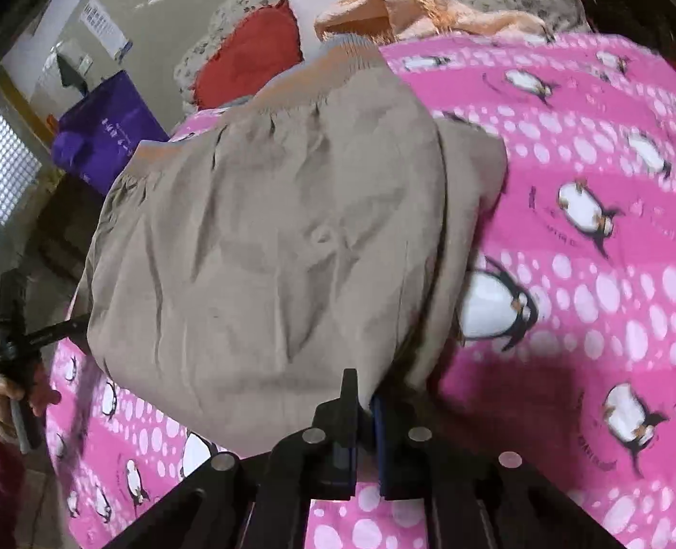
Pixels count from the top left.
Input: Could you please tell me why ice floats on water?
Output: Ice floats because water expands as it freezes, making ice less dense than liquid water.
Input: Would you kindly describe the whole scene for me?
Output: A brownish-grey garment is held up over a bed with a bright pink, penguin-patterned cover, with black gripper jaws at the bottom of the view. A hand is partly visible at the left edge beside another black device. In the background there are a red cushion, a purple bag and some other fabrics.
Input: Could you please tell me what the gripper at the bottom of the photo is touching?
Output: A piece of clothing
Input: distance between the gathered elastic waistband at (307, 101) and the sheet at (595, 308)?
Output: 8.9 inches.
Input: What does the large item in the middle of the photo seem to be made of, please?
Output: It seems to be made of soft woven fabric.
